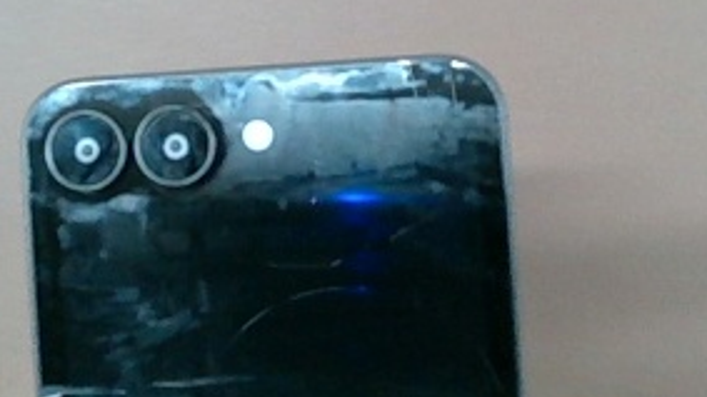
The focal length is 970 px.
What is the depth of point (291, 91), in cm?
15.7
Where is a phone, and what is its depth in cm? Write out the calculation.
Position in the image: (276, 340)
Endpoints: (38, 356), (512, 331)
Size in the image = sqrt((512 - 38)^2 + (356 - 331)^2) = 475 px
Real size ≈ 7.6 cm
Distance = focal length * real size / size in the image = 970 * 7.6 / 475 = 15.5 cm
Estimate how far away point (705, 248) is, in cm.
34.9
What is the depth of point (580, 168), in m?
0.343
